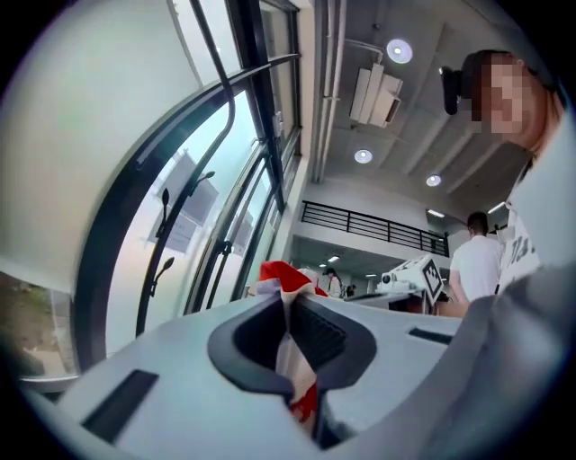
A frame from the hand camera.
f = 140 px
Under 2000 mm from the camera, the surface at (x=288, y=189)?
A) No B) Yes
A

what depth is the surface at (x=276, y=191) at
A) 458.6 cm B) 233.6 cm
B

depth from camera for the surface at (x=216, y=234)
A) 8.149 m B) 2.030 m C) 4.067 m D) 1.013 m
D

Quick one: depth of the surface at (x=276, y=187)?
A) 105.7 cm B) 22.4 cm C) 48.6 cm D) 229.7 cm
D

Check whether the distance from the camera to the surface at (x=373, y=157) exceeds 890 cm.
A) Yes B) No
B

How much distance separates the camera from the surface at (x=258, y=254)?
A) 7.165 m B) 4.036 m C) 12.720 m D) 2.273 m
D

